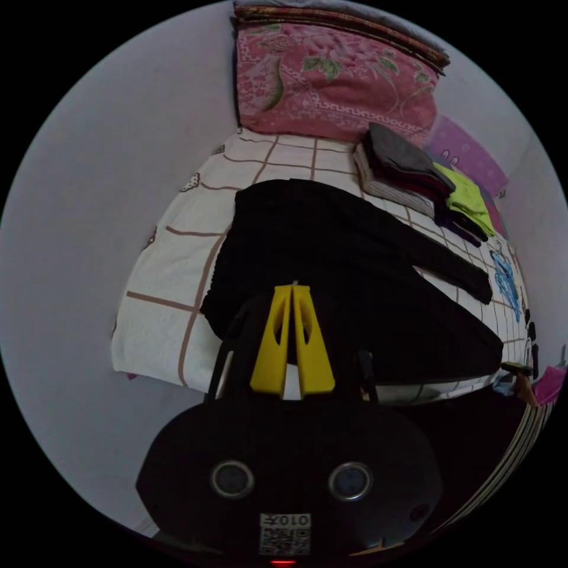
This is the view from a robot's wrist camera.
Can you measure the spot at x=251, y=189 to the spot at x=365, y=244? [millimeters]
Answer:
My estimate is 368 millimeters.
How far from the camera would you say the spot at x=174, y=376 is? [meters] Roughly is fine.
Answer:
0.33 meters.
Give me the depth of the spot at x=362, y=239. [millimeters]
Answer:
410 millimeters, roughly.
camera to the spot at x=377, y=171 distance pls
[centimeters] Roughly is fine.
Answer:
That's 45 centimeters.
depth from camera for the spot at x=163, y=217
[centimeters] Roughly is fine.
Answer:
Estimated at 41 centimeters.
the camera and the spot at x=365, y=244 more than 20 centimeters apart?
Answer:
yes
